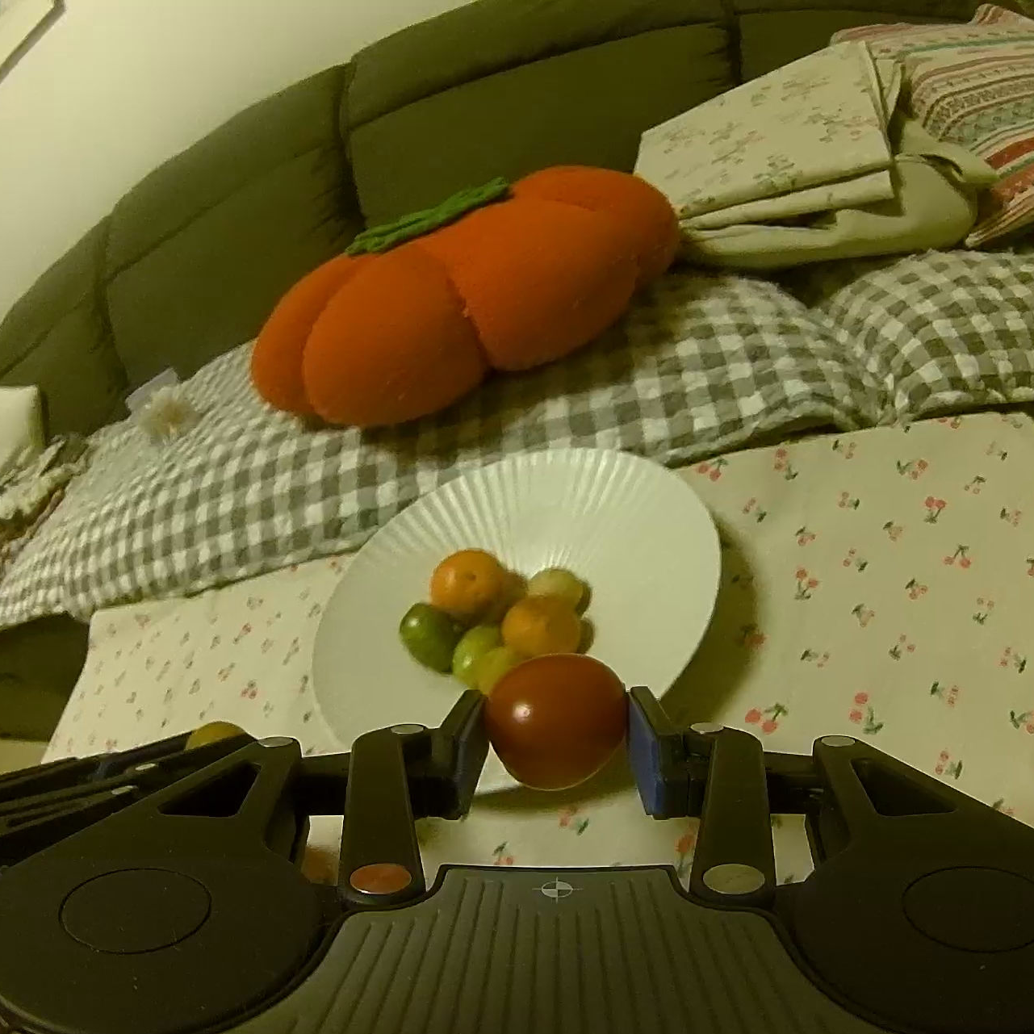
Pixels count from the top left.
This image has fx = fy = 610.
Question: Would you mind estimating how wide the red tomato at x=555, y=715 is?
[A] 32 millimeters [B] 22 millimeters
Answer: [A] 32 millimeters

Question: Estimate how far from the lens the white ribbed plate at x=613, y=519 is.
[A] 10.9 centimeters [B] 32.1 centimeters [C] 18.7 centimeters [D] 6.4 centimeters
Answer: [B] 32.1 centimeters

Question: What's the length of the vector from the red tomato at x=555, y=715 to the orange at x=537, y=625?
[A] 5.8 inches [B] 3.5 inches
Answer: [A] 5.8 inches

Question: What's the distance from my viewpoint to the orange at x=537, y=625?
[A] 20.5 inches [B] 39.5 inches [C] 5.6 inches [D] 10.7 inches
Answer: [D] 10.7 inches

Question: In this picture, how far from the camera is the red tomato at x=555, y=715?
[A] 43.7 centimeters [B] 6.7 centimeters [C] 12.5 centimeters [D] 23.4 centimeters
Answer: [C] 12.5 centimeters

